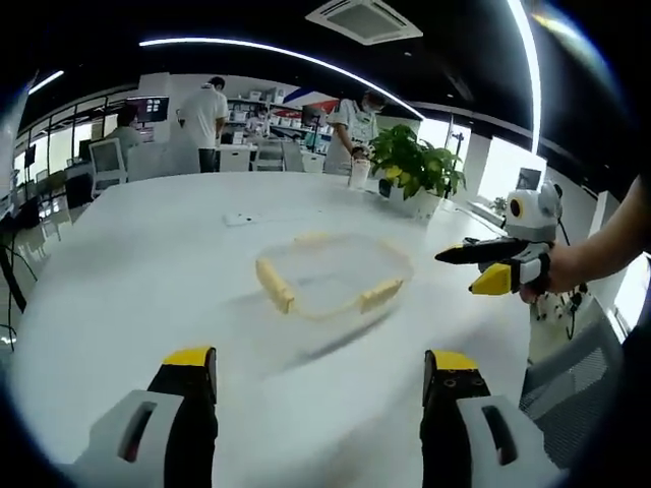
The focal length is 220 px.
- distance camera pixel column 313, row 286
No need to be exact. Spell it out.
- Thirty centimetres
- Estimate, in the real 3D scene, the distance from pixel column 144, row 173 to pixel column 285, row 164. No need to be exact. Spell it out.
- One hundred fifty centimetres
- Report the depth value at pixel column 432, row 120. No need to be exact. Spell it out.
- Four hundred sixty-three centimetres
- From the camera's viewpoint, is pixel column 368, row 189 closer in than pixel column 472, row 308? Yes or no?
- No
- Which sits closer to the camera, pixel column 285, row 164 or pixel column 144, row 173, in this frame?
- Pixel column 144, row 173
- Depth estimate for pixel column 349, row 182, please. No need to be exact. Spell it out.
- One hundred centimetres
